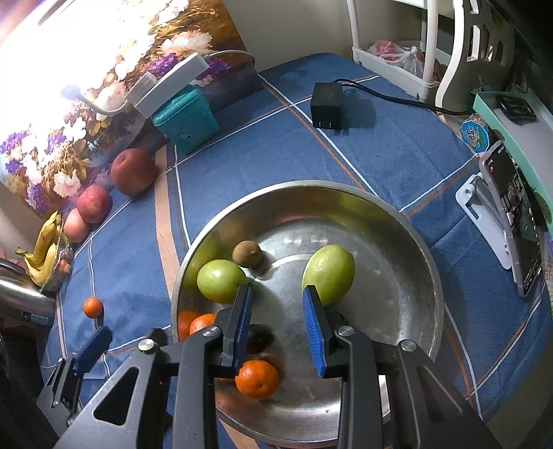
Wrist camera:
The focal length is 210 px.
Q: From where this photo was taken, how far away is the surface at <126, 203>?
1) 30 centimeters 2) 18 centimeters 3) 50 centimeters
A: 1)
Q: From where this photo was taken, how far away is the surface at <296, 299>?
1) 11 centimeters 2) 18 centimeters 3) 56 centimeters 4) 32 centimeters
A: 2)
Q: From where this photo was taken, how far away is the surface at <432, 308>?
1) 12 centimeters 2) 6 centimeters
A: 1)
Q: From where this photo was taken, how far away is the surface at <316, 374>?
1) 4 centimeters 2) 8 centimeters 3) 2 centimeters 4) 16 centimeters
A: 4)
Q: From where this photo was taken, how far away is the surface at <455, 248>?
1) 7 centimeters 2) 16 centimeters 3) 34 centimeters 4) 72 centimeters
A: 2)
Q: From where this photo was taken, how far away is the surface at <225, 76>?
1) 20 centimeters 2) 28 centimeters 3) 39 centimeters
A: 2)
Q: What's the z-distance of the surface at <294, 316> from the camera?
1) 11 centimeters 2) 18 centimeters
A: 2)
